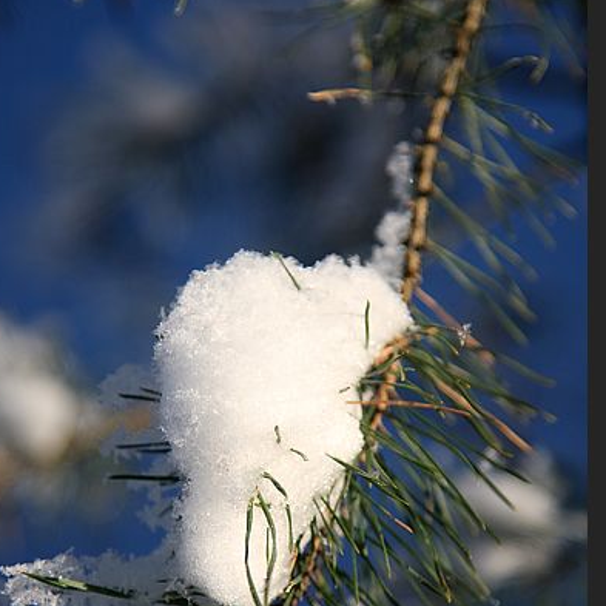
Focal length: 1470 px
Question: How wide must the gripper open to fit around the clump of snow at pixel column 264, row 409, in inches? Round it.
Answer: 2

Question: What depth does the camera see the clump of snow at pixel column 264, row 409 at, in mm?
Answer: 322

